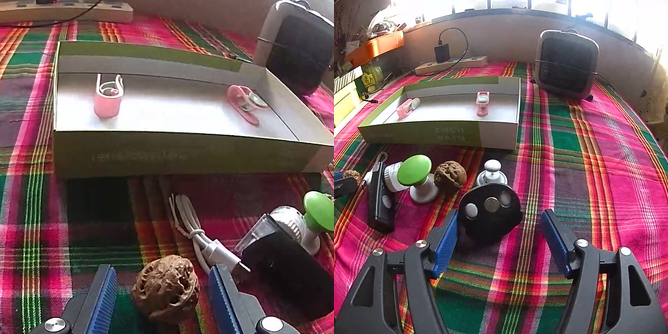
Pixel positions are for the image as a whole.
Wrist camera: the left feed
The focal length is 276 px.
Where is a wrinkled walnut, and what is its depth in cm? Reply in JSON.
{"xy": [165, 287], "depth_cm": 10.8}
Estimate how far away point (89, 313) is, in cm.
8.2
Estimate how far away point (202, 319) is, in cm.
12.6
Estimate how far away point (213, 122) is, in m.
0.240
